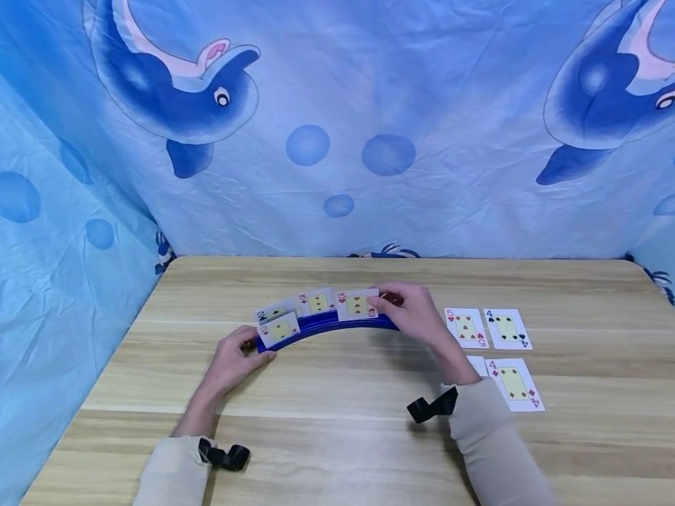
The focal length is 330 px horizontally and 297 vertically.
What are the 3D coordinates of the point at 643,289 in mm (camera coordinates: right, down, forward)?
(599, 80, 618)

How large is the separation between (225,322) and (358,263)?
296 millimetres

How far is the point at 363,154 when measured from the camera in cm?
54.9

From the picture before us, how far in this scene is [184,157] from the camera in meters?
0.556

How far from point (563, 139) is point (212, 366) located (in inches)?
25.79

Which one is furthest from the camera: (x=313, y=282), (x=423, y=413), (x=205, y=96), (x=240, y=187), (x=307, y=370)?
(x=313, y=282)

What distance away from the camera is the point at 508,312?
0.593m

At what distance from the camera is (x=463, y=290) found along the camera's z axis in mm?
638

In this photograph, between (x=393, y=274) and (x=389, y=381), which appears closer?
(x=389, y=381)

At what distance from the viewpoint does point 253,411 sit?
494mm

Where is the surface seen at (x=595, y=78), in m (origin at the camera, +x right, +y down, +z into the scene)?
(0.344, -0.258, 0.423)

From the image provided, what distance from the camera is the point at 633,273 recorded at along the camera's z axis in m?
0.649

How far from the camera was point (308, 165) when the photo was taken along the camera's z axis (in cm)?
56.3

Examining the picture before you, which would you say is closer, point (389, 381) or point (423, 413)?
point (423, 413)

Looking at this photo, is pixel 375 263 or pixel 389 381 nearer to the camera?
pixel 389 381

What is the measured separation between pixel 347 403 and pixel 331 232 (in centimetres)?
35.1

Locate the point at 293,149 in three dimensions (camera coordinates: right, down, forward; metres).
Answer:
(-0.072, -0.189, 0.540)

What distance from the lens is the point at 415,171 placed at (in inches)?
21.90

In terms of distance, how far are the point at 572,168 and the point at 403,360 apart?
44.5cm

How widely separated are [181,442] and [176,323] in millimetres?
259

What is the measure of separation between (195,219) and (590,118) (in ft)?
2.308

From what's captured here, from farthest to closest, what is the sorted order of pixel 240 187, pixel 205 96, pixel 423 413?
pixel 240 187, pixel 205 96, pixel 423 413

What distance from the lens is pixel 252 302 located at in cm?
64.2
